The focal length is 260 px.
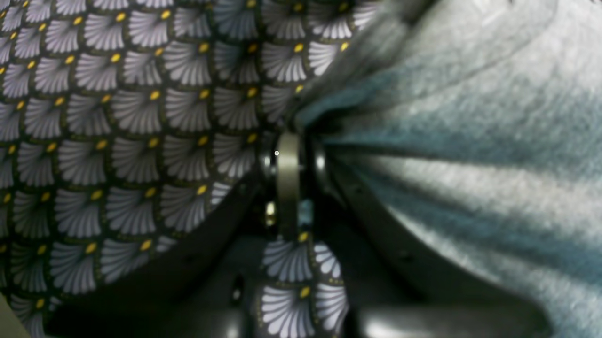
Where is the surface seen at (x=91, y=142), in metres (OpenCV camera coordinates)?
(-0.122, -0.015, 0.149)

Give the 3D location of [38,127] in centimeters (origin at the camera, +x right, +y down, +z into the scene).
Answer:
(-15.5, -2.5, 15.0)

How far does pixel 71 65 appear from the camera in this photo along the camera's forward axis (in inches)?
6.14

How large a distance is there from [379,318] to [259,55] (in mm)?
153

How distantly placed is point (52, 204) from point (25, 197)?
17 millimetres

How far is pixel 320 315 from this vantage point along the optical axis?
5.34 inches

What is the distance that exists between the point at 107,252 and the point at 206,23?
0.144m

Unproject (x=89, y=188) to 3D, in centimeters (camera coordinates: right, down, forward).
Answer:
(-12.1, 1.1, 14.5)

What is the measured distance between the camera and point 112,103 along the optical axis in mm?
152

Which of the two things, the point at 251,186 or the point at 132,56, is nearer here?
the point at 251,186

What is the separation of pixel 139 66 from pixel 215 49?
47 mm

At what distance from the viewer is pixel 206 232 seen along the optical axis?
2.58 inches

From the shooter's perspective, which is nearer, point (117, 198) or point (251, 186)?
point (251, 186)

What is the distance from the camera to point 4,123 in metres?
0.150

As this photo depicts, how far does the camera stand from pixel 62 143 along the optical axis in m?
0.149

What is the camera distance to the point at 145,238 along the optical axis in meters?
0.142

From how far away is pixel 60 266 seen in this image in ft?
0.454

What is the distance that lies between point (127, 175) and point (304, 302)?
0.400 feet

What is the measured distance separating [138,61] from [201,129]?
5.9cm

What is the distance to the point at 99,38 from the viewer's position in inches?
6.24

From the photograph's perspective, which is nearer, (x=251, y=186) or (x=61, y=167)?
(x=251, y=186)
